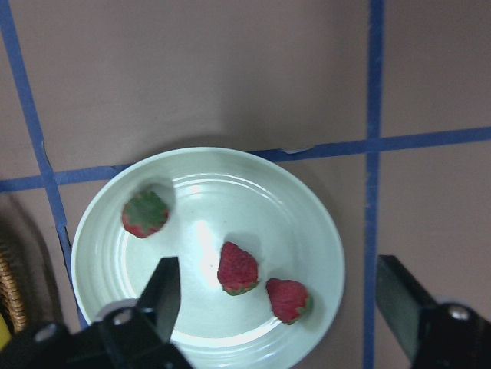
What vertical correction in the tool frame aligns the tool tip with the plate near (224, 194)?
up: 6 millimeters
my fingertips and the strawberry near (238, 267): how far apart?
115 millimeters
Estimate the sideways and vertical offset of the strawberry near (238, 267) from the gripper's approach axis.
left: 24 millimeters; down: 47 millimeters
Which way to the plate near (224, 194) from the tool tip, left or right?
left
